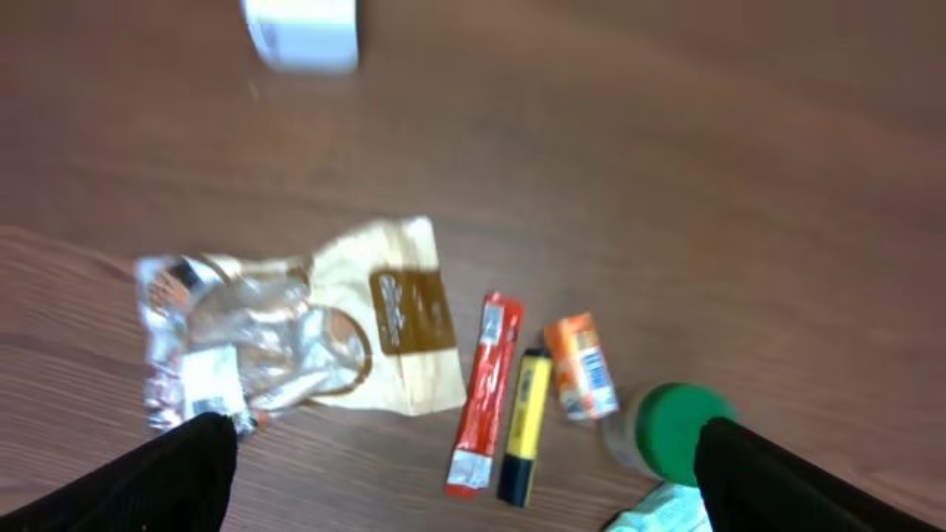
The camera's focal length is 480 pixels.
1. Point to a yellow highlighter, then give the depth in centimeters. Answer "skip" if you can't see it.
522,429, 36 centimetres
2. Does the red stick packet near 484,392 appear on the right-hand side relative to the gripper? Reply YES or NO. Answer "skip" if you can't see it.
YES
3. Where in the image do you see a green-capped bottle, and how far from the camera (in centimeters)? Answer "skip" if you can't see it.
680,421, 31 centimetres
